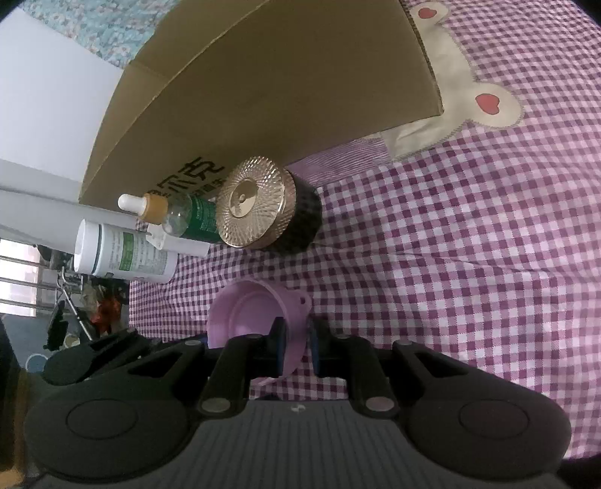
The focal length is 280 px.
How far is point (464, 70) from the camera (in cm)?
11.7
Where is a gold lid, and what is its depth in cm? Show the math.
Position in the image: (257, 196)
Endpoints: (230, 245), (279, 166)
Size in the image = √((279 − 230)² + (245 − 166)²) = 93 px
True size ≈ 5.0 cm
Distance from the camera = focal length × true size / size in the image = 280 × 5.0 / 93 = 15.1 cm
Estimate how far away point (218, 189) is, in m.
0.21
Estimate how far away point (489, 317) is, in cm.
10.2
